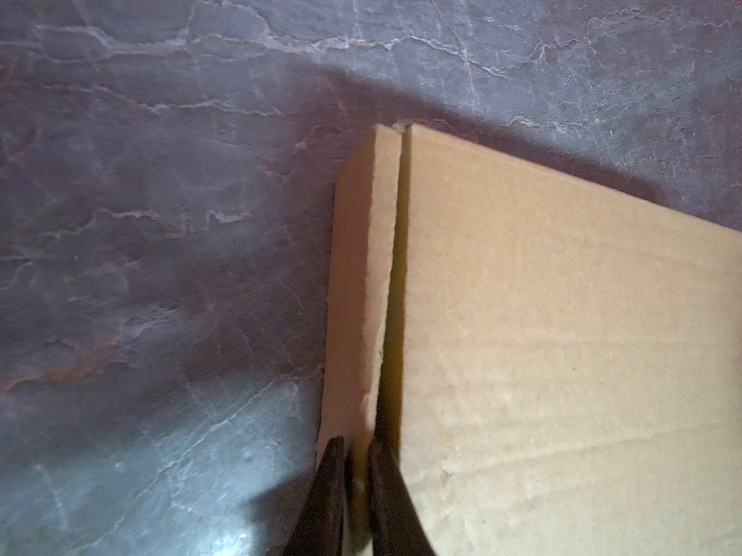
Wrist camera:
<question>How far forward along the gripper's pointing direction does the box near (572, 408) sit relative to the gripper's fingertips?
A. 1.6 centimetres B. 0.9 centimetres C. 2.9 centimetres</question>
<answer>C</answer>
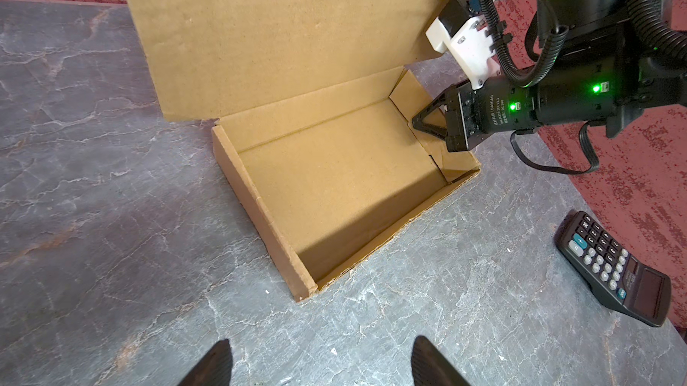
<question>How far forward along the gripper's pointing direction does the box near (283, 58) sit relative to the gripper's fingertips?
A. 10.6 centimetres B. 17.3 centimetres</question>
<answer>B</answer>
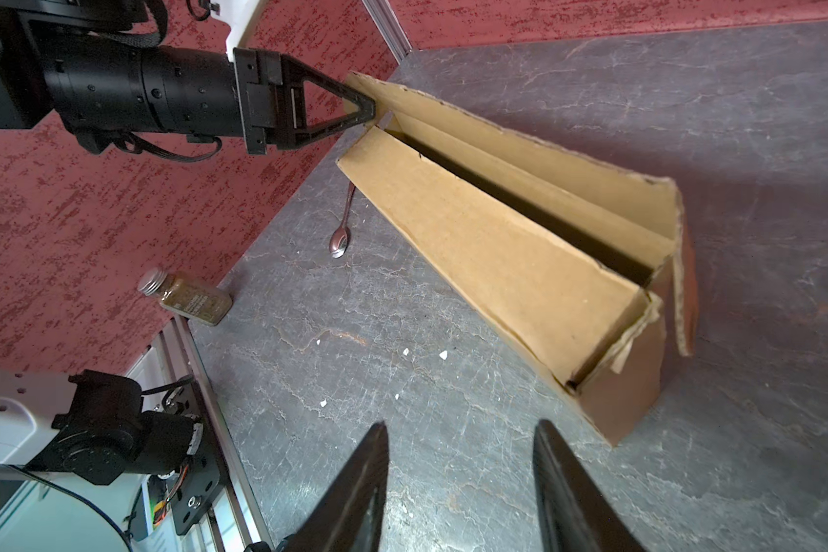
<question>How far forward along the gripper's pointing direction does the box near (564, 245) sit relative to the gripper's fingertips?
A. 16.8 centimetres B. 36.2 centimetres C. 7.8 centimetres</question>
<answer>C</answer>
